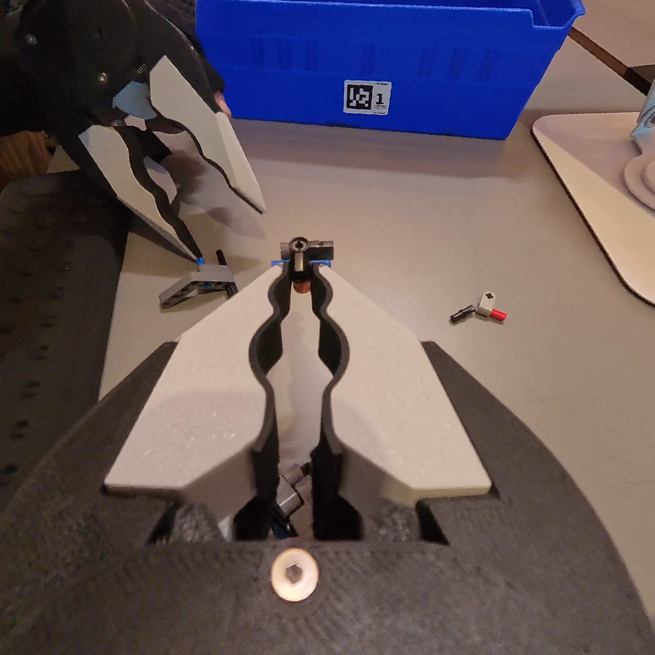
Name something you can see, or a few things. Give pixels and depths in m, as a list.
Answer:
- small black connector [300, 254]: 0.135 m

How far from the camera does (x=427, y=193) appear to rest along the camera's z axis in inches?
12.57

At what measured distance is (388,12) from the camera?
275mm

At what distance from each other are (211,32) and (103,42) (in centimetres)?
13.6

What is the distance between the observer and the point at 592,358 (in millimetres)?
243

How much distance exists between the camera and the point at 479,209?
1.017 ft

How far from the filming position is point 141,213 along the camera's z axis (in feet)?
0.803

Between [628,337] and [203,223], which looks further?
[203,223]

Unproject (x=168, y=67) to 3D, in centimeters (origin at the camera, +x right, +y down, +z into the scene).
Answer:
(-9.2, -15.0, 20.9)

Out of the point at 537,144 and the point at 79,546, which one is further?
the point at 537,144

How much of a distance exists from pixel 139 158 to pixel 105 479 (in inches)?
9.47

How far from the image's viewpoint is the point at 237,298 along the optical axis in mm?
109

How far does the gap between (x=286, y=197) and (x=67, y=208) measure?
0.165 m

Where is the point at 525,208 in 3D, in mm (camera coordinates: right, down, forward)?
(152, -95, 312)

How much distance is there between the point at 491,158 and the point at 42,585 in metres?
0.391

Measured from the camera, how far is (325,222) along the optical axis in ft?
0.979

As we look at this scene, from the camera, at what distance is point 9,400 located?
0.194m

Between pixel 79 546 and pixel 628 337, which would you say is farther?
pixel 628 337
